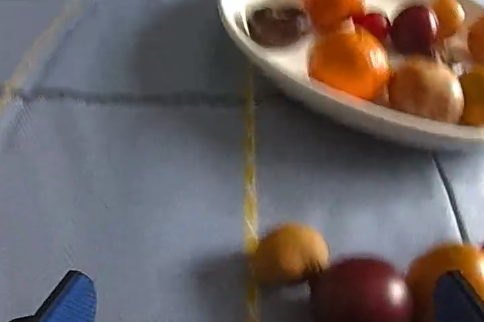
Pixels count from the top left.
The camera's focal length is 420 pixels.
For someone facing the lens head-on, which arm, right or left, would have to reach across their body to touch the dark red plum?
right

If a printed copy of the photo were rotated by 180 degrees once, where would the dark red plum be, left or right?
left

